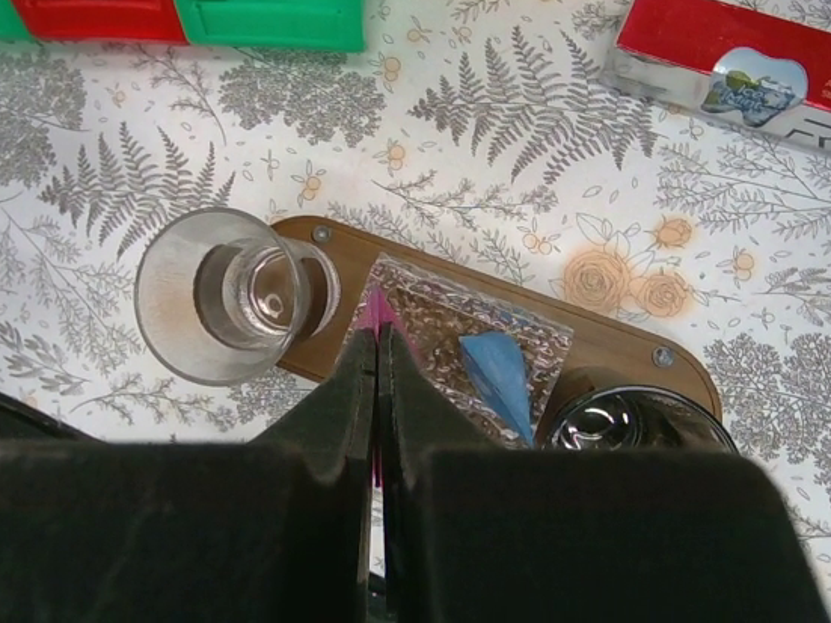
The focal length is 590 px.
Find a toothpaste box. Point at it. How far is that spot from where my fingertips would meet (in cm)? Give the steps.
Where the fingertips would meet: at (379, 344), depth ≈ 14.9 cm
Toothpaste box: at (738, 65), depth ≈ 31.9 cm
Ahead = object depth - fingertip depth = 31.9 - 14.9 = 17.0 cm
Right of the fingertips ≈ 19.3 cm
Down from the fingertips ≈ -12.9 cm
Distance = √(ahead² + right² + down²) = √(17.0² + 19.3² + (-12.9)²) = 28.8 cm
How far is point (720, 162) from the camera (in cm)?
36.2
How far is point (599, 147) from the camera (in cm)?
37.5
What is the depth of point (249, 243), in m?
0.330
